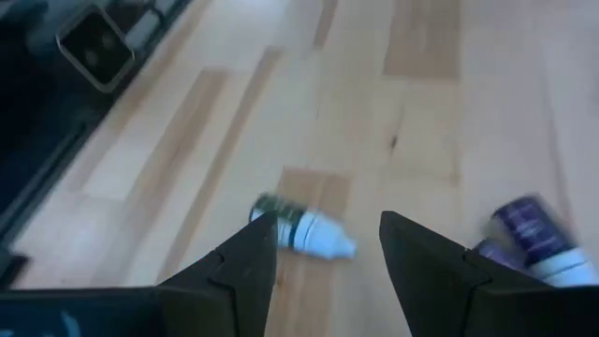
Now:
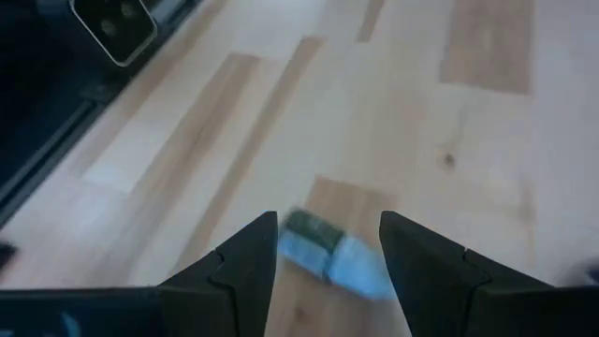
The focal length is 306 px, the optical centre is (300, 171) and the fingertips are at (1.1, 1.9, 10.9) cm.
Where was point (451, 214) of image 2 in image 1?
[395, 188]
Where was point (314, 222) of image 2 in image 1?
[280, 203]
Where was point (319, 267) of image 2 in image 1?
[287, 240]
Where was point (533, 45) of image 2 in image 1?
[461, 38]
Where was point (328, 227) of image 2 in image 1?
[293, 205]
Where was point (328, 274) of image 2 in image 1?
[295, 244]
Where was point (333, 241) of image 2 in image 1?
[298, 217]
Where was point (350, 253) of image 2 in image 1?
[313, 224]
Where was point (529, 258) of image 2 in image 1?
[456, 217]
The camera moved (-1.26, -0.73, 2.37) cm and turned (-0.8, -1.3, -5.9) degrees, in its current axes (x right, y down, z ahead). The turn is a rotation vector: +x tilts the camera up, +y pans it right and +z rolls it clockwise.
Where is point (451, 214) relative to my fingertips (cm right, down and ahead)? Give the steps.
Same point in image 1: (395, 188)
Lens distortion: small
With the camera's turn undone = (395, 188) rotated by (0.8, 1.3, 5.9) degrees = (401, 194)
Parallax in x = 401 − 451 = -50 px
Pixels from centre = 401 − 300 = 101 px
Depth = (focal length × move right − pixels from centre × move ahead) ÷ parallax = (306 × (-1.26) − 101 × 2.37) ÷ (-50) = (-385.56 − 239.37) ÷ (-50) = -624.93 ÷ (-50) = 12.5 cm
Right of the camera = (x − centre x) × depth ÷ focal length = (451 − 300) × 12.5 ÷ 306 = 6.2 cm
Down from the camera = (y − centre y) × depth ÷ focal length = (214 − 171) × 12.5 ÷ 306 = 1.8 cm
From the fingertips = (right, down, depth) − fingertips = (6.2, 1.8, 12.5) − (1.1, 1.9, 10.9) = (5.1, -0.1, 1.6) cm
Would the fingertips close on that exact spot? no
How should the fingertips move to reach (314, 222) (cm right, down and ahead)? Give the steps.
Same point in image 1: (280, 203)
Lens distortion: small
With the camera's turn undone = (280, 203) rotated by (0.8, 1.3, 5.9) degrees = (284, 197)
Parallax in x = 284 − 314 = -30 px
Pixels from centre = 284 − 300 = -16 px
Depth = (focal length × move right − pixels from centre × move ahead) ÷ parallax = (306 × (-1.26) − (-16) × 2.37) ÷ (-30) = (-385.56 − (-37.92)) ÷ (-30) = -347.64 ÷ (-30) = 11.6 cm
Right of the camera = (x − centre x) × depth ÷ focal length = (314 − 300) × 11.6 ÷ 306 = 0.5 cm
Down from the camera = (y − centre y) × depth ÷ focal length = (222 − 171) × 11.6 ÷ 306 = 1.9 cm
From the fingertips = (right, down, depth) − fingertips = (0.5, 1.9, 11.6) − (1.1, 1.9, 10.9) = (-0.6, 0.0, 0.7) cm
Would the fingertips close on that exact spot? maybe
